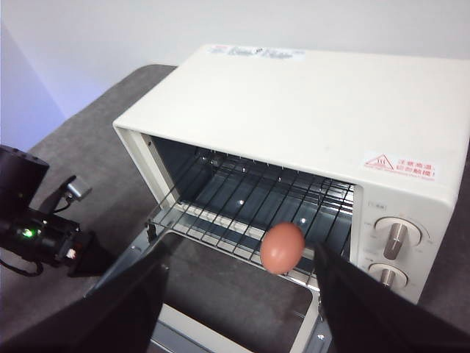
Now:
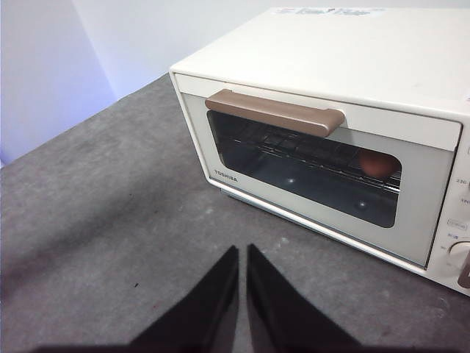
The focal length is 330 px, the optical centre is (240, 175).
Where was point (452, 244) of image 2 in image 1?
[369, 265]
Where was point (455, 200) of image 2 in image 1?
[366, 236]
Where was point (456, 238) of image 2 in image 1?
[372, 261]
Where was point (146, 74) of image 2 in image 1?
[87, 84]
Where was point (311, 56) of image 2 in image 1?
[243, 109]
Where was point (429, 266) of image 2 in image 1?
hidden
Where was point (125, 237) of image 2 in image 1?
[90, 276]
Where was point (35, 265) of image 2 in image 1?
[6, 315]
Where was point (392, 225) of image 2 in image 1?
hidden
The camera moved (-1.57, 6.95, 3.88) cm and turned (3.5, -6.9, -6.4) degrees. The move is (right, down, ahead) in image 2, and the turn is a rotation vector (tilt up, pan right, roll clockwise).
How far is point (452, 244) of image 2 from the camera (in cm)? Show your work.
Same point in image 1: (369, 265)
Lens distortion: small
With the camera's turn undone = (369, 265) rotated by (-3.5, 6.9, 6.4) degrees = (407, 310)
Disparity in y = 310 − 244 = 66 px
Pixels from centre = 310 − 175 = 135 px
Depth = (focal length × move down − pixels from centre × move ahead) / disparity = (330 × 6.95 − 135 × 3.88) / 66 = (2293.5 − 523.8) / 66 = 1769.7 / 66 = 26.8 cm
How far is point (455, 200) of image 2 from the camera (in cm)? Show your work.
Same point in image 1: (366, 236)
Lens distortion: small
With the camera's turn undone = (366, 236) rotated by (-3.5, 6.9, 6.4) degrees = (407, 278)
Disparity in y = 278 − 200 = 78 px
Pixels from centre = 278 − 175 = 103 px
Depth = (focal length × move down − pixels from centre × move ahead) / disparity = (330 × 6.95 − 103 × 3.88) / 78 = (2293.5 − 399.64) / 78 = 1893.86 / 78 = 24.3 cm
